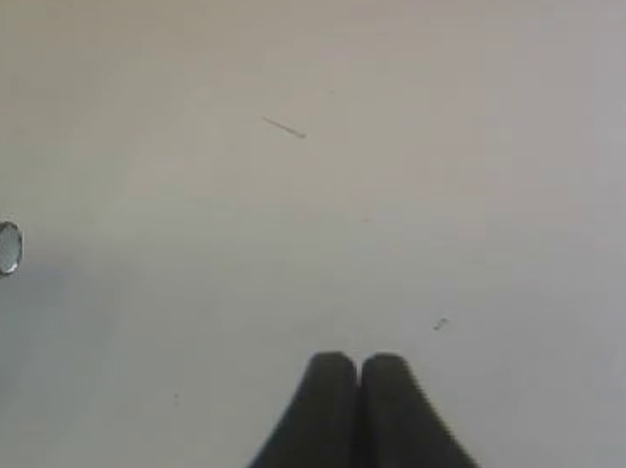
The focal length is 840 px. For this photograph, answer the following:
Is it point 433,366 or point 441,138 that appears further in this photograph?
point 441,138

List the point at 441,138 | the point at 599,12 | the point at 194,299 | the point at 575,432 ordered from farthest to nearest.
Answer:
the point at 599,12 → the point at 441,138 → the point at 194,299 → the point at 575,432

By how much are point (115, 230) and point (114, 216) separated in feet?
0.040

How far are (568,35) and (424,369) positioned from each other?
0.315 meters

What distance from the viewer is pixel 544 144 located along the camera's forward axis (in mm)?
446

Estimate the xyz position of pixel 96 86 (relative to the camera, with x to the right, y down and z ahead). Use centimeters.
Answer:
(-13.9, -9.5, 54.7)

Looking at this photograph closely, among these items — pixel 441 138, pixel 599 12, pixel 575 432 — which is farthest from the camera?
pixel 599 12

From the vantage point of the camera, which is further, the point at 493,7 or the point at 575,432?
the point at 493,7

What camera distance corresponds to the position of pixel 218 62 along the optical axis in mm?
560

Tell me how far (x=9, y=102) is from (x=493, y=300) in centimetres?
34.3

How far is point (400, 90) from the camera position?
0.508 metres

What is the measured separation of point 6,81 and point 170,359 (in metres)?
0.303

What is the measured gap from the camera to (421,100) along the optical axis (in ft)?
1.629

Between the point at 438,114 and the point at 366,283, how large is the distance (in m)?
0.154

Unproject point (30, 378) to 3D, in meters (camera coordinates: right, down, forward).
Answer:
(-0.111, 0.056, 0.343)

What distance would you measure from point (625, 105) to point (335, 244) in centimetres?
20.0

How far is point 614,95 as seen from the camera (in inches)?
18.95

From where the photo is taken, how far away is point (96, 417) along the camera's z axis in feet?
1.059

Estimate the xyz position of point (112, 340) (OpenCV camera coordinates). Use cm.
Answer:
(-8.3, 4.4, 35.6)

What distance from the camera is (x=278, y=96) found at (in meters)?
0.516

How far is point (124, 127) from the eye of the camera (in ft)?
1.642

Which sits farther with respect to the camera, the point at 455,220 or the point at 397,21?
the point at 397,21

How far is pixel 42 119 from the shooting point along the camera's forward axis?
51.7 cm
